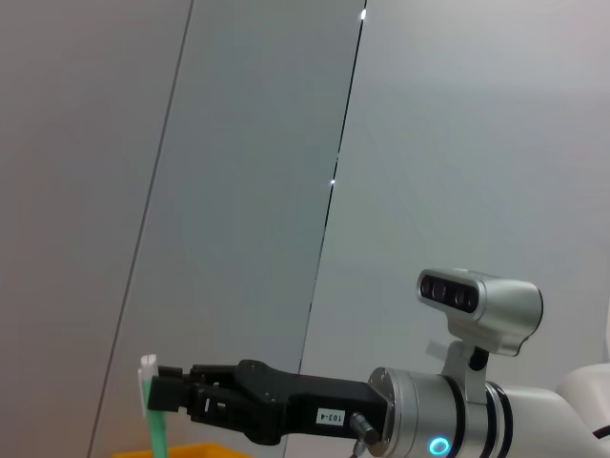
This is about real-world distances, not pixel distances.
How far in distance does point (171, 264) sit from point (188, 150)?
116 mm

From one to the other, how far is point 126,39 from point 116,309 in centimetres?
23.4

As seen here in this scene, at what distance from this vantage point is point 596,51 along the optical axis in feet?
2.631

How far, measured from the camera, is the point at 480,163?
82.9 centimetres

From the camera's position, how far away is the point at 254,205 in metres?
0.707

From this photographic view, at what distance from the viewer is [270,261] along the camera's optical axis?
75.6 cm

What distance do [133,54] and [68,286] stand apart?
20.6 cm

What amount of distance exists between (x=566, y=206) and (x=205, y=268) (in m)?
0.482

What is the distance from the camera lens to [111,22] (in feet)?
1.586

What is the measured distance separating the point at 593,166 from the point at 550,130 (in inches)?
2.95

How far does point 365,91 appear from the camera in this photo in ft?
3.029

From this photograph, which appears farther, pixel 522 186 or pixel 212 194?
pixel 522 186

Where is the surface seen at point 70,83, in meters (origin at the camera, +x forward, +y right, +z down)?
(0.451, -0.176, -0.114)

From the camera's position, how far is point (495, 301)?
1.131ft

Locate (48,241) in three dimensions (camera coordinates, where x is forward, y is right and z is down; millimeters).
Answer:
(447, -191, 8)

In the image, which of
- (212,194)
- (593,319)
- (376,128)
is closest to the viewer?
(212,194)

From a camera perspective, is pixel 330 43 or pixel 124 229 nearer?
pixel 124 229

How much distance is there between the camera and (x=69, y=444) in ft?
1.591

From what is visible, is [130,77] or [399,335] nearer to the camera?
[130,77]

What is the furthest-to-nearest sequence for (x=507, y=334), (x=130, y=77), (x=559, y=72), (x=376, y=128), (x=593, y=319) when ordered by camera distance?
(x=376, y=128), (x=559, y=72), (x=593, y=319), (x=130, y=77), (x=507, y=334)

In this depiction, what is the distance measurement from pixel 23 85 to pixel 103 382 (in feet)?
0.837

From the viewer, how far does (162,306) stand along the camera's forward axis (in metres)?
0.573

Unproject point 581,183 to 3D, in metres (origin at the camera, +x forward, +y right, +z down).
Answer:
(0.772, 0.372, -0.063)
